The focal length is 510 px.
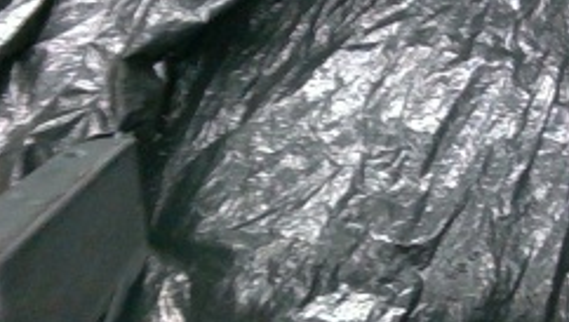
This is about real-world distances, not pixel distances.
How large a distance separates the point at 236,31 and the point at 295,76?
0.073ft

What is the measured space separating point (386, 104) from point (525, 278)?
0.151 feet

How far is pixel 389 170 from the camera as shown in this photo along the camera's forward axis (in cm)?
10.8

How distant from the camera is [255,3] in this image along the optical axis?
0.10 m

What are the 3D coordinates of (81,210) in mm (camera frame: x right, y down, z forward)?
(-28, 7, 74)

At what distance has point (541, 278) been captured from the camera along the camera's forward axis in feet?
0.32

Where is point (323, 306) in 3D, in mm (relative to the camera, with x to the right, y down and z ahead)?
(8, 28, 101)

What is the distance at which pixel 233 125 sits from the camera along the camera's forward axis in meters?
0.10

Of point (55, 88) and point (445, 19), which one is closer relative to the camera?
point (55, 88)

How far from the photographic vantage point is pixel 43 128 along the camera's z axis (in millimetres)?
91

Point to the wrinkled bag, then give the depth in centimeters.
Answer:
(363,106), 11.4 centimeters

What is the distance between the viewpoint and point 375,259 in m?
0.10

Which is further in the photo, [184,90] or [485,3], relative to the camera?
[485,3]

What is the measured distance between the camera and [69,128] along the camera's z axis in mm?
91

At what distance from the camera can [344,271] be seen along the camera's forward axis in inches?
4.03

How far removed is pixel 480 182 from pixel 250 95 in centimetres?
5.1

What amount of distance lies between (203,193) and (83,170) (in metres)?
0.02

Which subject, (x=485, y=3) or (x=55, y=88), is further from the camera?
(x=485, y=3)
